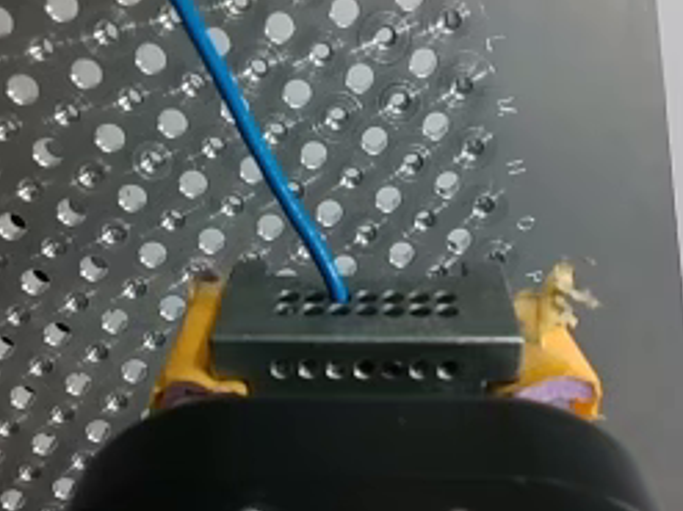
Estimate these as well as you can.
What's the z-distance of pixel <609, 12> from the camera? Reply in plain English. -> In this image, the depth of pixel <609, 12> is roughly 9.9 inches.
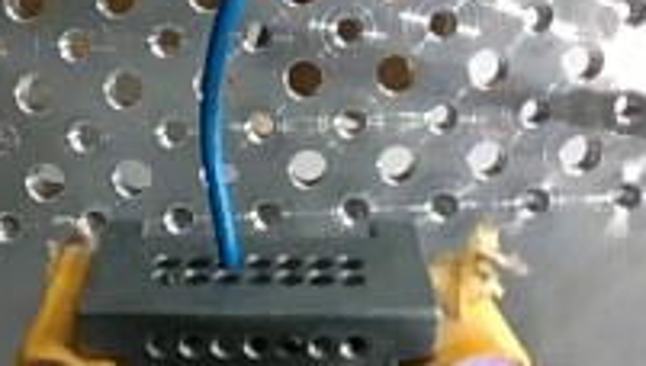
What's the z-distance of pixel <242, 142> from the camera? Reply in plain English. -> In this image, the depth of pixel <242, 142> is roughly 8.5 inches.
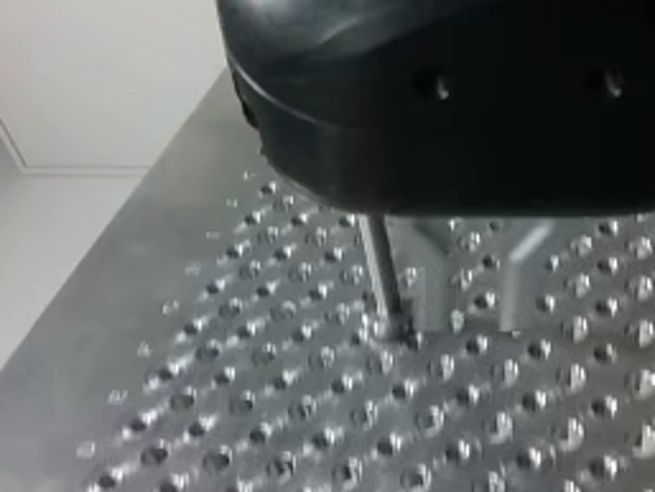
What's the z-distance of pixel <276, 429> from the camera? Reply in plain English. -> In this image, the depth of pixel <276, 429> is roughly 9.3 inches.
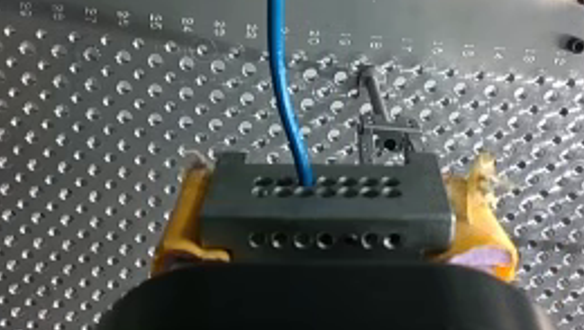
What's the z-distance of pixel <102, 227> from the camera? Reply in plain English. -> In this image, the depth of pixel <102, 227> is roughly 19.1 inches.
